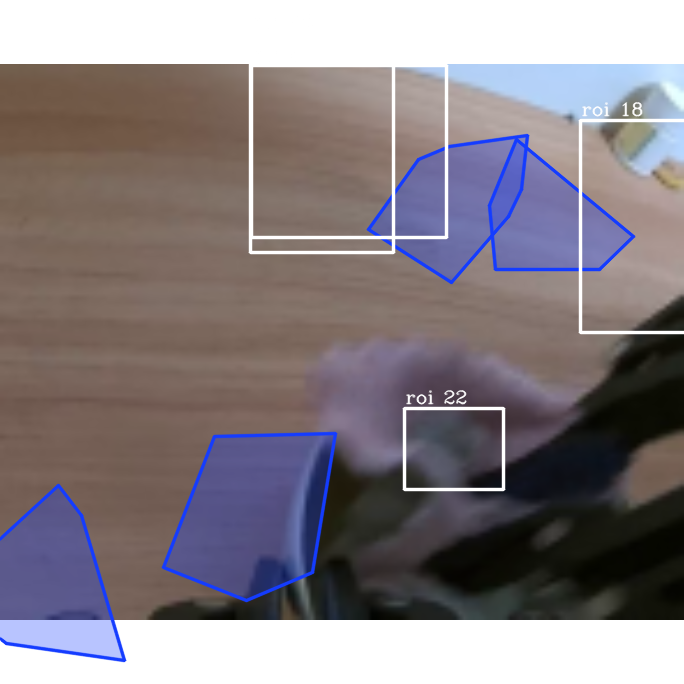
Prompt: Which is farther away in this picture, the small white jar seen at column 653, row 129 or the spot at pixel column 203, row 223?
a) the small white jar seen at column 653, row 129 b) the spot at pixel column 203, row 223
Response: a)

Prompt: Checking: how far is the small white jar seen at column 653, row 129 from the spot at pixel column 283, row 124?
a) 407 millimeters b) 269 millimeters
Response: b)

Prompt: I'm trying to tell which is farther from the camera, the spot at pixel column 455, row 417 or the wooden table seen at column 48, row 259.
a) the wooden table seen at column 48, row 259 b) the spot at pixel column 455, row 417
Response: a)

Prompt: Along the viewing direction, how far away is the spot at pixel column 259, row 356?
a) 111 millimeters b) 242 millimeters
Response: b)

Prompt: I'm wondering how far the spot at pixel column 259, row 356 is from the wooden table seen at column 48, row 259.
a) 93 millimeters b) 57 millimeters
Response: a)

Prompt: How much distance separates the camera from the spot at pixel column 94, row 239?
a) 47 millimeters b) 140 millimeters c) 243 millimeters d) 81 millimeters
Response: c)

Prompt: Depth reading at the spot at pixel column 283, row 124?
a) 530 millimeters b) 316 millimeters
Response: b)

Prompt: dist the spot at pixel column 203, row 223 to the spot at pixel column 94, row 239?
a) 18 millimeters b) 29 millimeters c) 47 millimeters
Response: c)

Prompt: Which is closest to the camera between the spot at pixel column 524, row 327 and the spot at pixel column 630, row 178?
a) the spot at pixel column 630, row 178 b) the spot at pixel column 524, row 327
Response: b)

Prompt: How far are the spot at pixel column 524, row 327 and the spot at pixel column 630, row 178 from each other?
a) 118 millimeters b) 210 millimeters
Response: b)

